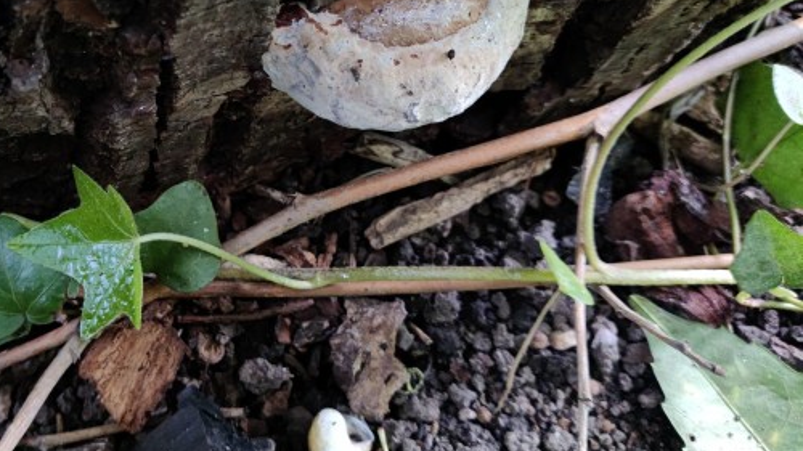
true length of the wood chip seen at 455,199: 4.1 cm
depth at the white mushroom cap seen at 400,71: 21.5 cm
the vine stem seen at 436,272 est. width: 0.3 cm
